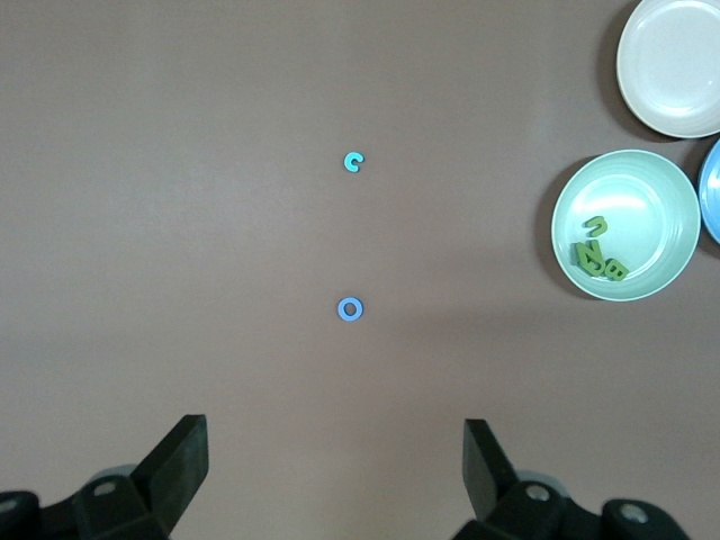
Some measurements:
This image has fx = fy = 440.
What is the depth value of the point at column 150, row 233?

Approximately 0.584 m.

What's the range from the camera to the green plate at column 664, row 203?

Approximately 0.582 m.

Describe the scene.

A plain greyish-brown surface holds two loose blue letter shapes near the middle. On the right are a white dish, a pale green dish with green characters in it, and part of a blue dish. Two black gripper fingers reach in from the bottom edge.

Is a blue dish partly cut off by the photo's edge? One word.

Yes

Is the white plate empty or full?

The part of the white plate in view is empty.

